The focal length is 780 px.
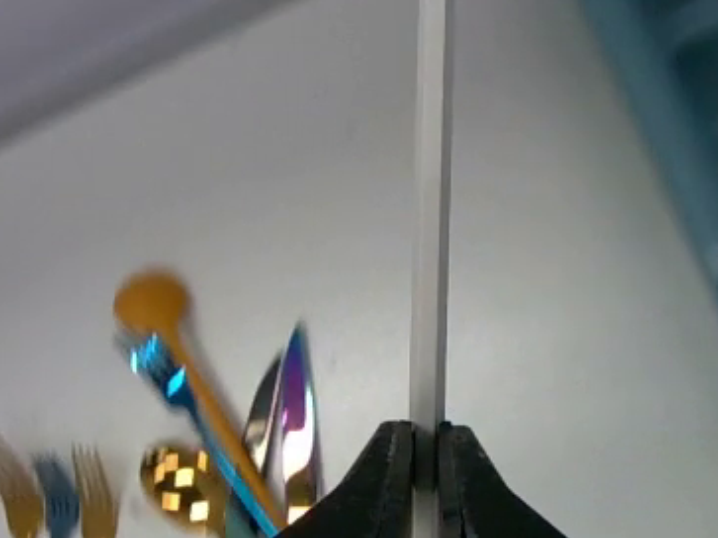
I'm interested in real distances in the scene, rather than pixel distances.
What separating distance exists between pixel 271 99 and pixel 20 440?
0.254 m

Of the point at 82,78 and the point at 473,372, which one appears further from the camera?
the point at 82,78

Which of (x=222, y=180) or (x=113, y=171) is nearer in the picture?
(x=222, y=180)

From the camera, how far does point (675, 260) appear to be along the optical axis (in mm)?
354

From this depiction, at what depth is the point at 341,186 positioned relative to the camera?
1.421 ft

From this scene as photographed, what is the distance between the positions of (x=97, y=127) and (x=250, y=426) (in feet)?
0.732

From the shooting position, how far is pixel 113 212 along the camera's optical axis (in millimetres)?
492

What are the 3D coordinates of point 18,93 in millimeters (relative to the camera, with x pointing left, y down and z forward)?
(226, -116, 549)

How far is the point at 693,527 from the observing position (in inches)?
12.76

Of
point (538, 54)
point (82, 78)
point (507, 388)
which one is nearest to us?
point (507, 388)

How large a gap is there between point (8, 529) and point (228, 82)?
29.7cm

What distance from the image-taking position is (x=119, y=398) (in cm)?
45.9

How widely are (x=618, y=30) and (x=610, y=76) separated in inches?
3.88

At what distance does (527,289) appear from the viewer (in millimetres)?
379

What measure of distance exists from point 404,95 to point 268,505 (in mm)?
229

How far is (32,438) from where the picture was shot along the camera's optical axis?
47.8cm

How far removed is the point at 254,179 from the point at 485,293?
154 millimetres

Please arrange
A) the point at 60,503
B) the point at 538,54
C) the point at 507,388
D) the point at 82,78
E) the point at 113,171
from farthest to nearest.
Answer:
the point at 82,78 → the point at 113,171 → the point at 60,503 → the point at 538,54 → the point at 507,388

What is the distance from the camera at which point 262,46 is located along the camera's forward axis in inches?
18.75

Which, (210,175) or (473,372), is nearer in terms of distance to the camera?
(473,372)

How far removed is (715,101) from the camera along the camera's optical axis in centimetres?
33.6

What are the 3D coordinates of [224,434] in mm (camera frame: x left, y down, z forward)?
(72, 89, 419)

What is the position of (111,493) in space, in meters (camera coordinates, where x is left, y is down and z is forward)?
(0.140, 0.128, 0.446)
